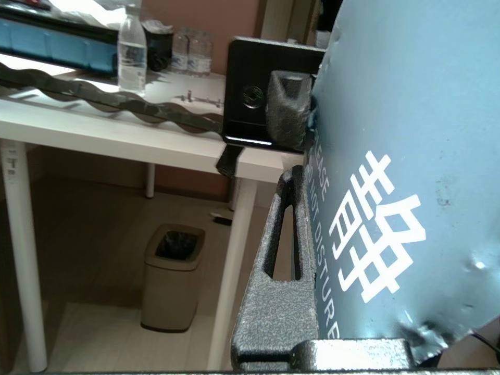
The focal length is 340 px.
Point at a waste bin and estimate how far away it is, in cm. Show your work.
Position in the image: (172, 274)
Opposite edges: (167, 331), (176, 224)
Size in the image = sqrt((176 - 167)**2 + (331 - 224)**2) = 107 px
True size ~ 35.9 cm
Distance = focal length * true size / size in the image = 340 * 35.9 / 107 = 114.1 cm
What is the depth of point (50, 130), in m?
0.591
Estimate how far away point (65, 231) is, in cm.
146.7
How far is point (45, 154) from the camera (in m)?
1.807
